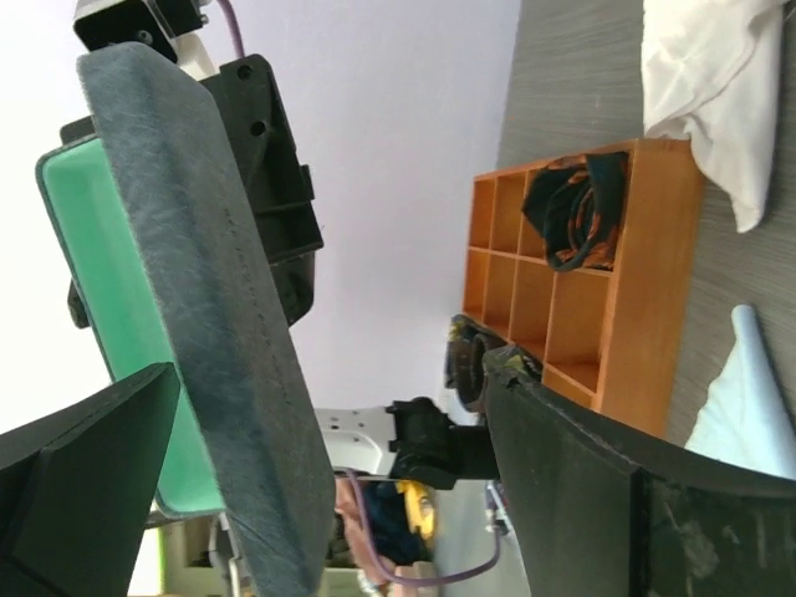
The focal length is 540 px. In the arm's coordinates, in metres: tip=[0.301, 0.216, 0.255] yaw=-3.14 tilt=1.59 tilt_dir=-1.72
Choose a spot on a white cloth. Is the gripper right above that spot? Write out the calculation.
White cloth: at (712, 37)
Spot straight below the gripper: (327, 370)
Gap right in the image ≈ 0.050 m
Gap up in the image ≈ 0.244 m
Image right, in the arm's axes = (cos(yaw), sin(yaw)) = (cos(-3.14), sin(-3.14)) = (-1.000, -0.002)
Image up, in the arm's axes = (-sin(yaw), cos(yaw)) = (0.002, -1.000)
Move = gap right × image right + gap up × image up = 0.050 × (-1.000, -0.002) + 0.244 × (0.002, -1.000) = (-0.050, -0.244) m
New position = tip + move = (0.301, 0.216) + (-0.050, -0.244) = (0.251, -0.028) m
Distance to move = √((-0.050)² + (-0.244)²) = 0.249 m
Lined up (within 0.02 m)? 0.249 ≥ 0.02, so no
